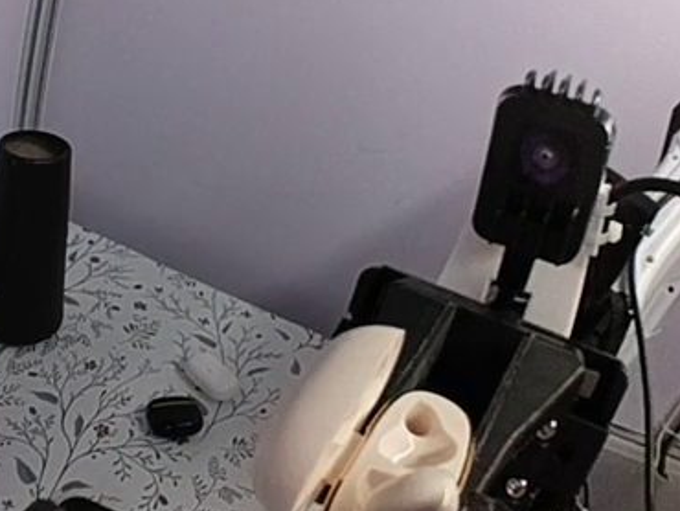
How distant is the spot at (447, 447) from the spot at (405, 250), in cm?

65.7 cm

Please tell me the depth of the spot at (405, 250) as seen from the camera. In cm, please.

78.3 cm

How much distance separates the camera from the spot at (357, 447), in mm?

126 mm

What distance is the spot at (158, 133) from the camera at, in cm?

79.7 cm

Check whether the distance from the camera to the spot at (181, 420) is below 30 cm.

no

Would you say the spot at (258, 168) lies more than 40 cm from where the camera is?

yes

